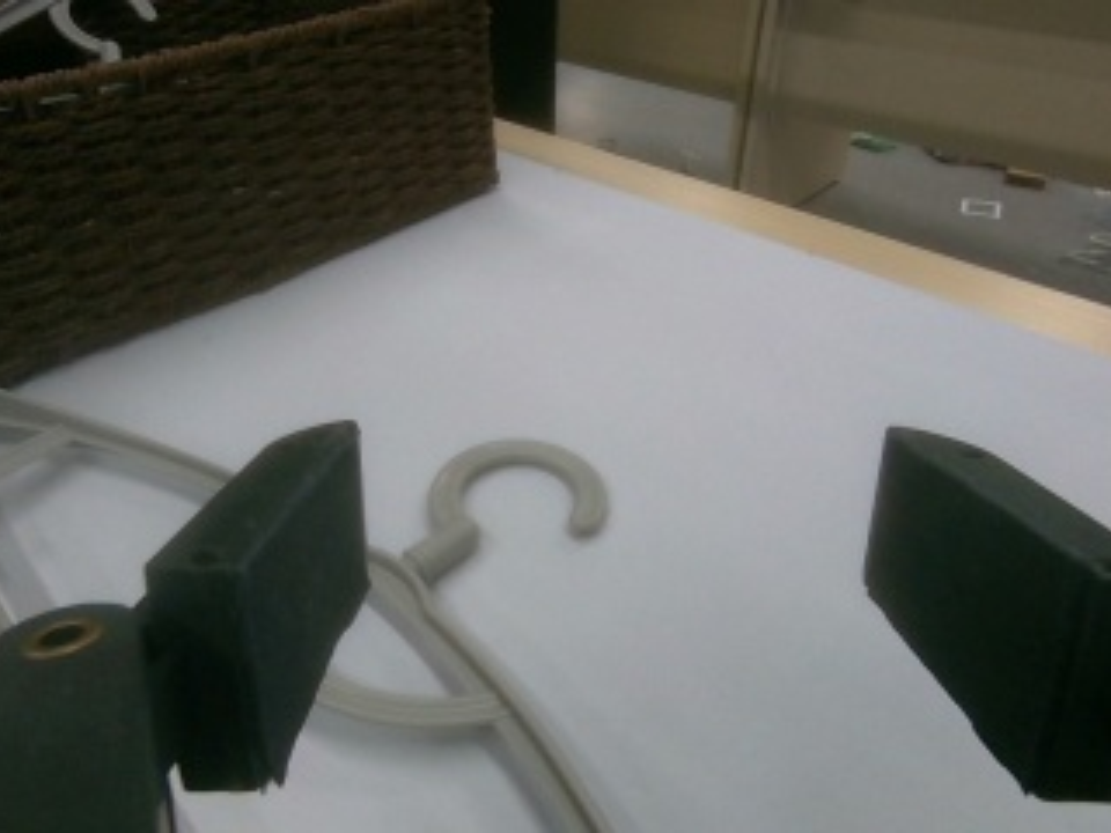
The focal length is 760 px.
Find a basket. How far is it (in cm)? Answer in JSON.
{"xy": [60, 206], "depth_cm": 32.4}
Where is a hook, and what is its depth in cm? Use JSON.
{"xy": [449, 546], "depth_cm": 25.4}
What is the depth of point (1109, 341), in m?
0.392
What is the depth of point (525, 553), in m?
0.262
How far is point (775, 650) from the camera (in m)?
0.231
